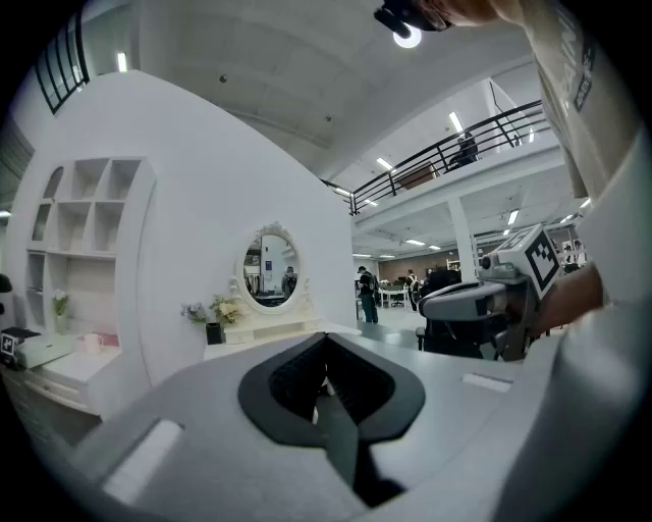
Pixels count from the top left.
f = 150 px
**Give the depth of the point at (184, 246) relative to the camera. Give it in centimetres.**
Around 86.4 centimetres

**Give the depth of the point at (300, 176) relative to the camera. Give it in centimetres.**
Around 156.3 centimetres

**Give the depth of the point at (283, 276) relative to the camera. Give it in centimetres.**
Around 131.8 centimetres

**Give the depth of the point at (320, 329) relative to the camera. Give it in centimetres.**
Around 116.5 centimetres

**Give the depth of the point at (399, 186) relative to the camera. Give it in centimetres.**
Around 359.7 centimetres

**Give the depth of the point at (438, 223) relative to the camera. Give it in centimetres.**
Around 371.4 centimetres

